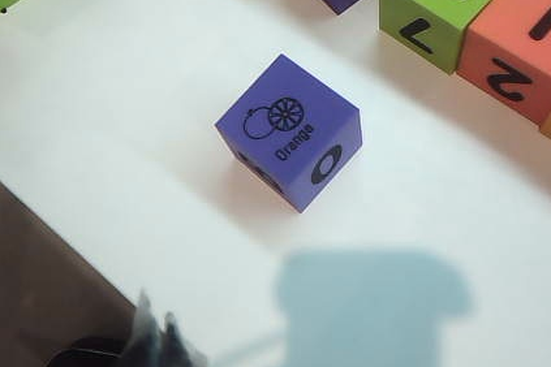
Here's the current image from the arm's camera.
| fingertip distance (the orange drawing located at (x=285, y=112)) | 20.6 centimeters |
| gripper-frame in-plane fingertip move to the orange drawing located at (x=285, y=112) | right: 4.1 centimeters / down: 7.4 centimeters |
